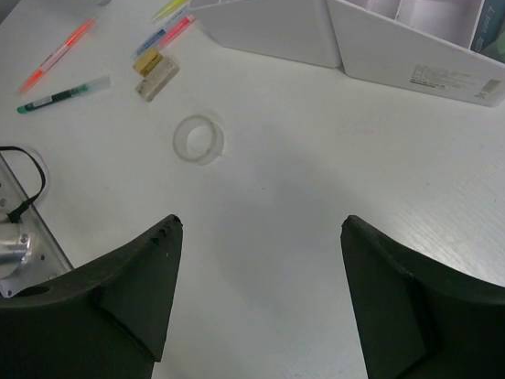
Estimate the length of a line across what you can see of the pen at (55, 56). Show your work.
True size ≈ 14.2 cm
Opposite edges: (20, 92), (94, 18)
Size in pixels = sqrt((94 - 20)^2 + (92 - 18)^2) = 105 px
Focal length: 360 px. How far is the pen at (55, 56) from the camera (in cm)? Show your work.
Depth = focal length * true size / size in pixels = 360 * 14.2 / 105 = 48.7 cm
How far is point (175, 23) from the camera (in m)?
0.422
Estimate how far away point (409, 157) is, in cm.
32.5
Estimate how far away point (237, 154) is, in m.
0.374
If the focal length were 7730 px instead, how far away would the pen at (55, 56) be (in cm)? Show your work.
Depth = focal length * true size / size in pixels = 7730 * 14.2 / 105 = 1045.4 cm
